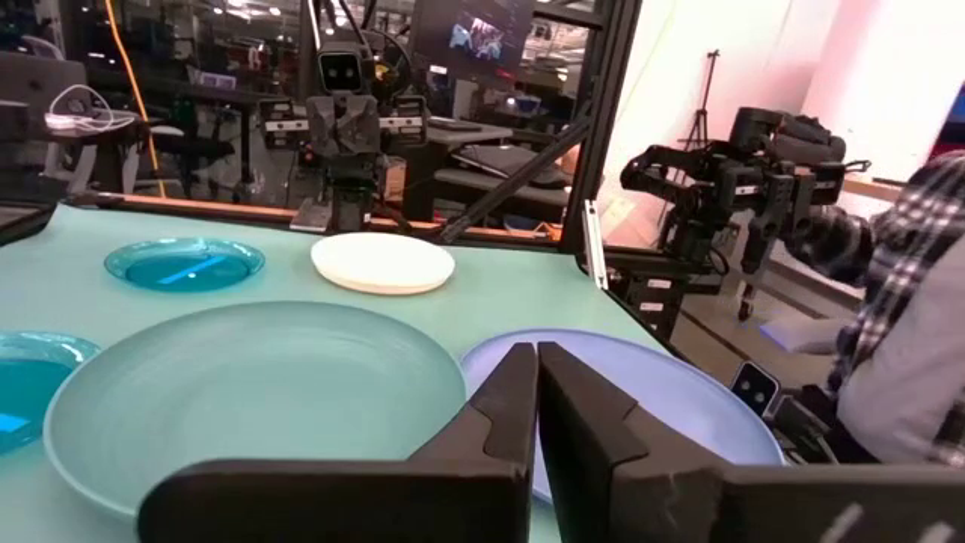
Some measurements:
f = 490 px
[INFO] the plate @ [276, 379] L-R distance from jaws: left 7.1 in
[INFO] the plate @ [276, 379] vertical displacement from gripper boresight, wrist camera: down 6.2 in
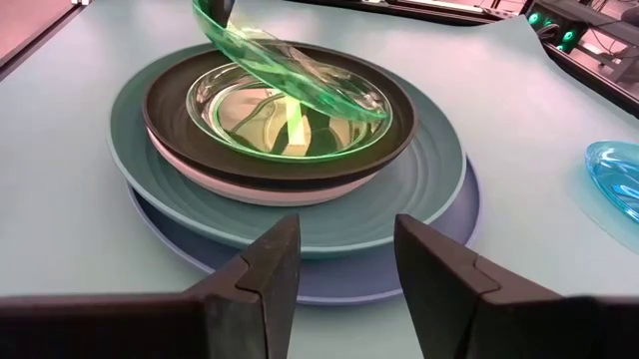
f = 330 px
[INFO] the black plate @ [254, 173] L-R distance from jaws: left 1.9 in
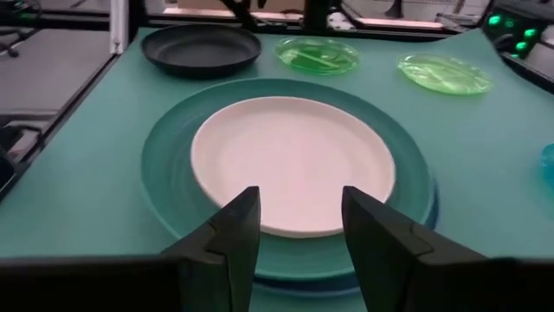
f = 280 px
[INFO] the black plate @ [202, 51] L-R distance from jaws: left 5.5 in
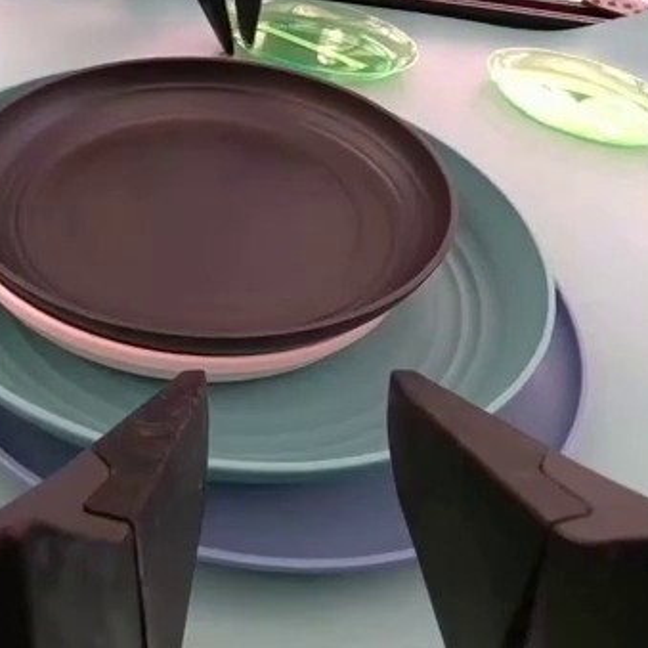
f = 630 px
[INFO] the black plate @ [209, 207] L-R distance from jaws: left 1.0 in
